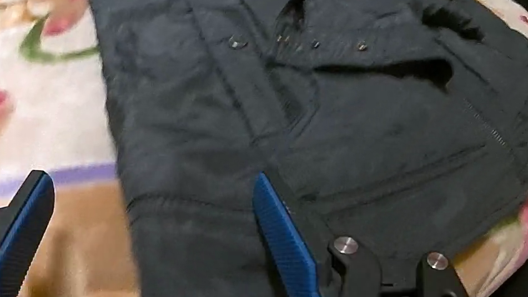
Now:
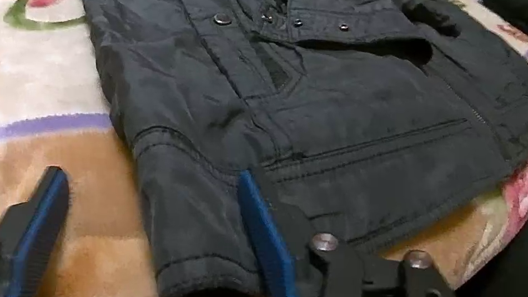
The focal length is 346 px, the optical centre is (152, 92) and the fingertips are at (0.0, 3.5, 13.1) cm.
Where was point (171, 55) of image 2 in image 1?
[184, 89]
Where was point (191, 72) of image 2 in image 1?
[203, 108]
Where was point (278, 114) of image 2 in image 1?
[291, 154]
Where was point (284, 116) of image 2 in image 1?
[296, 156]
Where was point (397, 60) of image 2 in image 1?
[416, 82]
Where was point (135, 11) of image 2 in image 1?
[148, 39]
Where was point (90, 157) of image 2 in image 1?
[102, 209]
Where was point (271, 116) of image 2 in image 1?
[283, 156]
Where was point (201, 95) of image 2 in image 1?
[212, 136]
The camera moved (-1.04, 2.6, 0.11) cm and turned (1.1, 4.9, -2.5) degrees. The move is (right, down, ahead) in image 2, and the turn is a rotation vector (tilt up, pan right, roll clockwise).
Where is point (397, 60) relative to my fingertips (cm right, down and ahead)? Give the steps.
In image 1: (416, 82)
Lens distortion: too large to triangulate
Depth by eye ≈ 19.5 cm
Right of the camera ≈ 17.0 cm
Down from the camera ≈ -2.2 cm
Offset = (right, down, depth) − fingertips = (17.0, -2.2, 19.5) − (0.0, 3.5, 13.1) = (17.0, -5.7, 6.4) cm
Between the fingers? no
